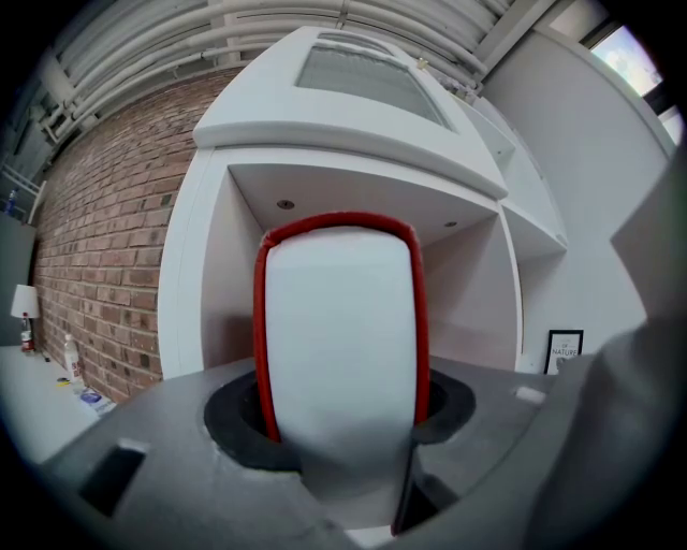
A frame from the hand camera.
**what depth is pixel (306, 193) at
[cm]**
The distance from the camera to pixel (306, 193) is 12.1 centimeters.

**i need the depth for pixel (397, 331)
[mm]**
The camera is separated from pixel (397, 331) by 56 millimeters.

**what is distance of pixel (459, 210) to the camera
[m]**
Along the camera's viewing axis, pixel (459, 210) is 0.142 meters out.

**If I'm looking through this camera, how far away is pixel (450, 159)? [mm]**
Along the camera's viewing axis, pixel (450, 159) is 106 millimeters out.

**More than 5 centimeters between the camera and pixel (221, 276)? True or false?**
true

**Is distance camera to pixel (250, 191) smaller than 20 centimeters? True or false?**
true

